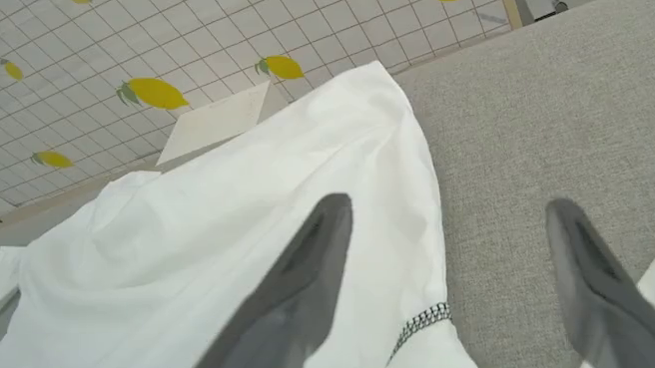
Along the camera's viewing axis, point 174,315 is 29.0 cm out.
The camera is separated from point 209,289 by 28.7 cm.
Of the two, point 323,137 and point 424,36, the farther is point 424,36.
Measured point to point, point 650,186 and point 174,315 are 25.3 cm apart.
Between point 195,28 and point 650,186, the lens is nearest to point 650,186.
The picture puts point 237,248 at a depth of 29.9 cm.
